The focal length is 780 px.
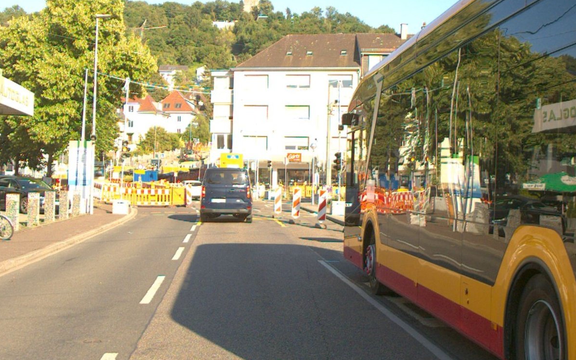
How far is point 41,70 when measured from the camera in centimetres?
4153

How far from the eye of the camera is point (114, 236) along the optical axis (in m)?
22.1

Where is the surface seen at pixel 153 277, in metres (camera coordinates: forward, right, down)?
(12.48, -2.16, 1.50)

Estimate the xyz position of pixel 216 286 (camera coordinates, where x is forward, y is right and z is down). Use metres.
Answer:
(11.61, -1.06, 1.51)

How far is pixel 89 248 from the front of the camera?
1826 centimetres

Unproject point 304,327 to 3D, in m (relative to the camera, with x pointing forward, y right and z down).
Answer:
(8.33, 0.17, 1.50)

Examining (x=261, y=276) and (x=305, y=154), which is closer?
(x=261, y=276)

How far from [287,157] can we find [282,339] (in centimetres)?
7004

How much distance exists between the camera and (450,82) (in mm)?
7715

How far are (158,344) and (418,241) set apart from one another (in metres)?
3.09

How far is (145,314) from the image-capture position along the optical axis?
902 centimetres

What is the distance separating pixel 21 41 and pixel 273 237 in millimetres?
27305

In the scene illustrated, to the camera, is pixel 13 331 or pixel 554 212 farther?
pixel 13 331

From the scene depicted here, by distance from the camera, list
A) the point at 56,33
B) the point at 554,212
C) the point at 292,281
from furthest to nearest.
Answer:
the point at 56,33 → the point at 292,281 → the point at 554,212

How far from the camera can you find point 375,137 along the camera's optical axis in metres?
11.3

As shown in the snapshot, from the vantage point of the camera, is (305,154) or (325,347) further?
(305,154)

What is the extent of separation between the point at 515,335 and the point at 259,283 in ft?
20.6

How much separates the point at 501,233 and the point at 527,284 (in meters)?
0.49

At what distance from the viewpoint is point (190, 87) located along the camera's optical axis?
119 feet

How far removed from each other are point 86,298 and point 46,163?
46703mm

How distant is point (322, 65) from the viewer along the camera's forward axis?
260 ft

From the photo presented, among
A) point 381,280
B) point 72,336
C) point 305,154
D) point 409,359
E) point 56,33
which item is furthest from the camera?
point 305,154

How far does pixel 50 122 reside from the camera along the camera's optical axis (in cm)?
4302
